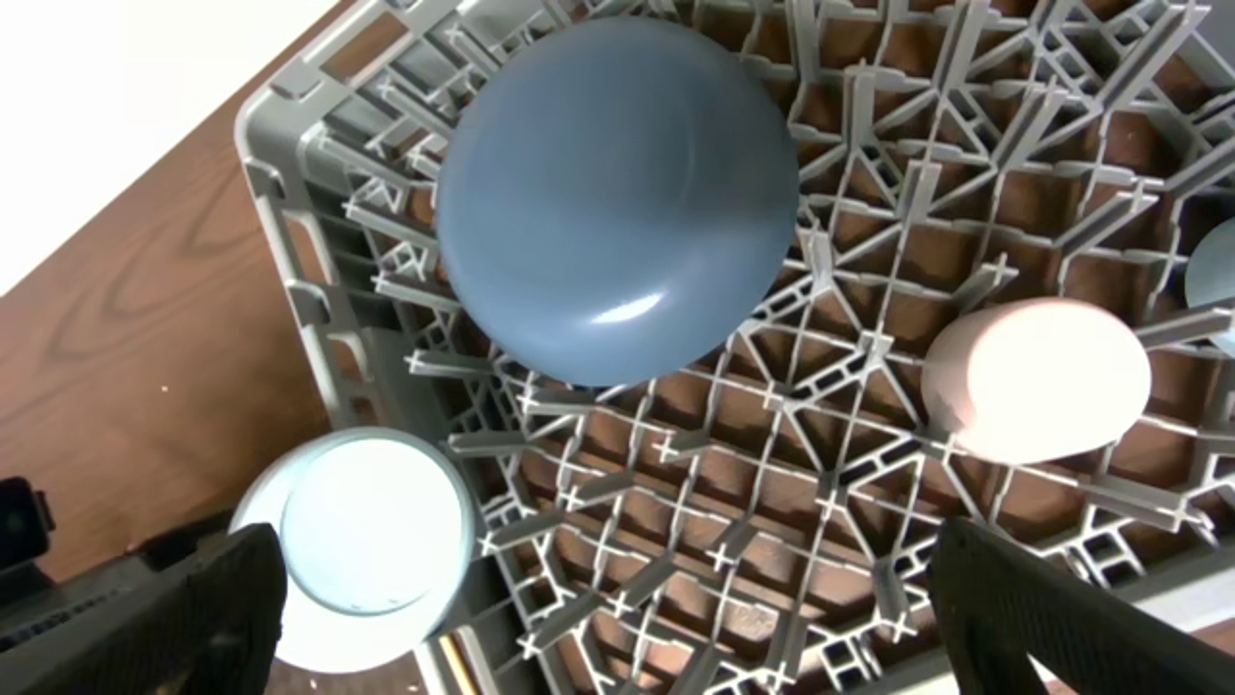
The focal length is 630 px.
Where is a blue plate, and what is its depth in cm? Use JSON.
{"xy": [618, 194], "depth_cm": 29.1}
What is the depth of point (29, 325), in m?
0.626
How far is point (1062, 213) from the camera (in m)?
0.313
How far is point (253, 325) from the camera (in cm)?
51.7
